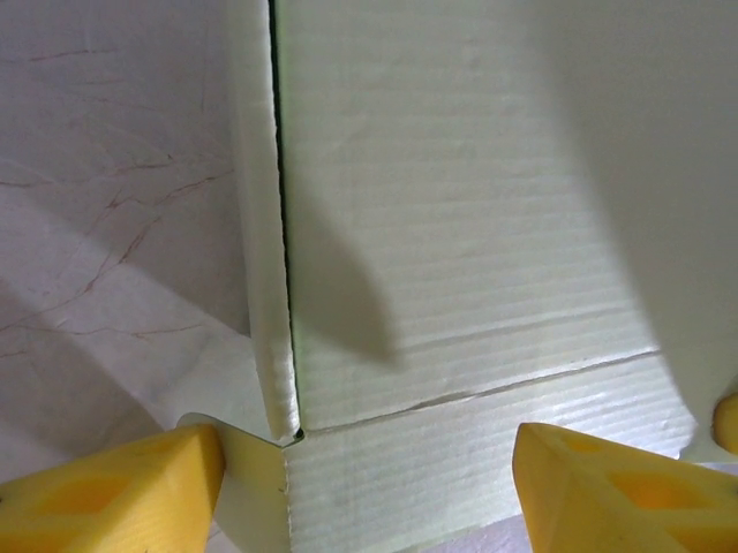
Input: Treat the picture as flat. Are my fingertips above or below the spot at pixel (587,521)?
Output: above
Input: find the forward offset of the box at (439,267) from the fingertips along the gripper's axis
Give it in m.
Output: ~0.010m
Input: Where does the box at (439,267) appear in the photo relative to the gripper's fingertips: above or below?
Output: above
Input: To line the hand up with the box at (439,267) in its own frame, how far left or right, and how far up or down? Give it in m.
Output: right: 0.014m, up: 0.036m
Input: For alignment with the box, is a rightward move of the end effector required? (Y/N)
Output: Y
